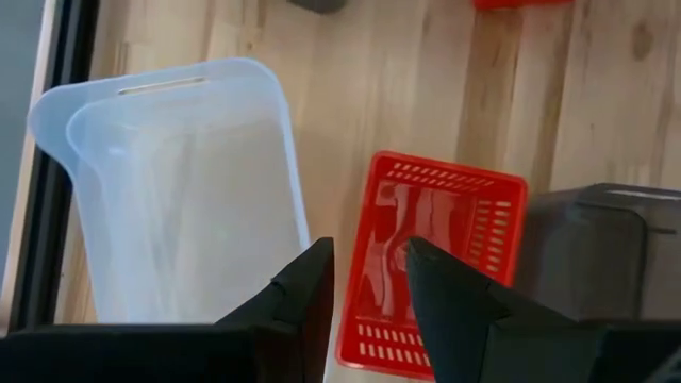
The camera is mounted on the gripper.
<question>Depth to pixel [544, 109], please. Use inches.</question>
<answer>The camera is 11.8 in from pixel [544, 109].</answer>
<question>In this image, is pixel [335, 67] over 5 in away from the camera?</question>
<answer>yes</answer>
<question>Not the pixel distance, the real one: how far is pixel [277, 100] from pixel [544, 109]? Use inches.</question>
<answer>They're about 9.1 in apart.</answer>
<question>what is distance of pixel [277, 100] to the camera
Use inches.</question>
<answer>11.5 in from the camera.</answer>
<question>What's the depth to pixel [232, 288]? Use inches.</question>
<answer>Maybe 11.5 in.</answer>
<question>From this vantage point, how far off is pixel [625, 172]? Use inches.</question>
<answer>That's 11.9 in.</answer>
